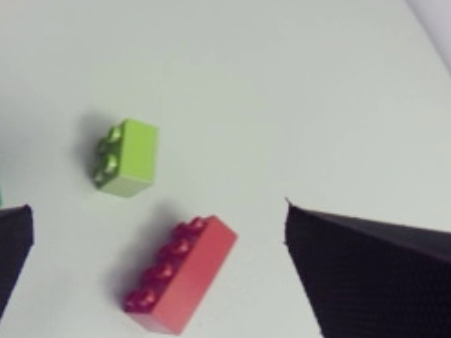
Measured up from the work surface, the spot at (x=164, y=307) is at 3 cm.
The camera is 21 cm above the work surface.
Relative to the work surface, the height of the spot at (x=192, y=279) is 3 cm.
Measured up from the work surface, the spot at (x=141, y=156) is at 3 cm.
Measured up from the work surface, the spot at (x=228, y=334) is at 0 cm.
